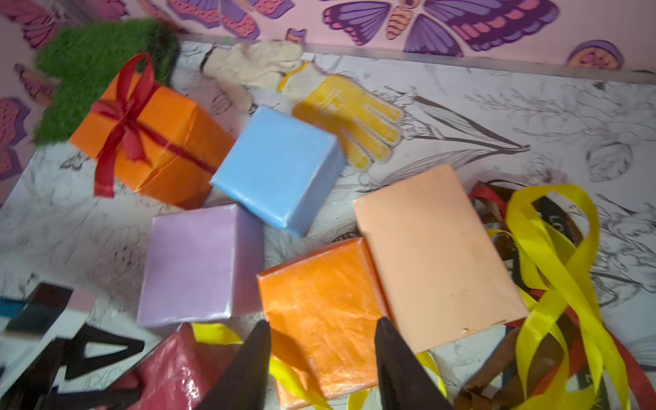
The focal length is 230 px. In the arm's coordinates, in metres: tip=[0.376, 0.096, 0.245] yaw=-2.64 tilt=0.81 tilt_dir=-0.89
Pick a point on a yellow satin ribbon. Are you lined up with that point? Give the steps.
Yellow satin ribbon: at (554, 263)
Going straight down, the gripper lands at: (351, 303)
Error right in the picture ≈ 0.213 m
Error up in the picture ≈ 0.038 m
Picture right, in the arm's axes = (cos(yaw), sin(yaw)) = (cos(-2.64), sin(-2.64)) = (-0.877, -0.481)
Picture up, in the arm's axes = (-sin(yaw), cos(yaw)) = (0.481, -0.877)
Move = error right × picture right + error up × picture up = 0.213 × (-0.877, -0.481) + 0.038 × (0.481, -0.877) = (-0.169, -0.136) m
Goal = tip + move = (0.376, 0.096) + (-0.169, -0.136) = (0.207, -0.040) m
Distance to move = √((-0.169)² + (-0.136)²) = 0.217 m
Lined up (within 0.02 m)? 0.217 ≥ 0.02, so no
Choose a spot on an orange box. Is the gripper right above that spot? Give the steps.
Orange box: at (324, 308)
Going straight down, the gripper lands at: (351, 303)
Error right in the picture ≈ -0.028 m
Error up in the picture ≈ -0.005 m
Picture right, in the arm's axes = (cos(yaw), sin(yaw)) = (cos(-2.64), sin(-2.64)) = (-0.877, -0.481)
Picture up, in the arm's axes = (-sin(yaw), cos(yaw)) = (0.481, -0.877)
Move = error right × picture right + error up × picture up = -0.028 × (-0.877, -0.481) + (-0.005) × (0.481, -0.877) = (0.022, 0.018) m
Goal = tip + move = (0.376, 0.096) + (0.022, 0.018) = (0.398, 0.114) m
Distance to move = √(0.022² + 0.018²) = 0.028 m
Lined up (within 0.02 m)? 0.028 ≥ 0.02, so no
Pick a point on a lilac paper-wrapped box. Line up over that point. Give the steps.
Lilac paper-wrapped box: at (206, 251)
Going straight down, the gripper lands at: (351, 303)
Error right in the picture ≈ -0.181 m
Error up in the picture ≈ 0.053 m
Picture right, in the arm's axes = (cos(yaw), sin(yaw)) = (cos(-2.64), sin(-2.64)) = (-0.877, -0.481)
Picture up, in the arm's axes = (-sin(yaw), cos(yaw)) = (0.481, -0.877)
Move = error right × picture right + error up × picture up = -0.181 × (-0.877, -0.481) + 0.053 × (0.481, -0.877) = (0.184, 0.041) m
Goal = tip + move = (0.376, 0.096) + (0.184, 0.041) = (0.560, 0.137) m
Distance to move = √(0.184² + 0.041²) = 0.189 m
Lined up to begin with (within 0.02 m)? 0.189 ≥ 0.02, so no
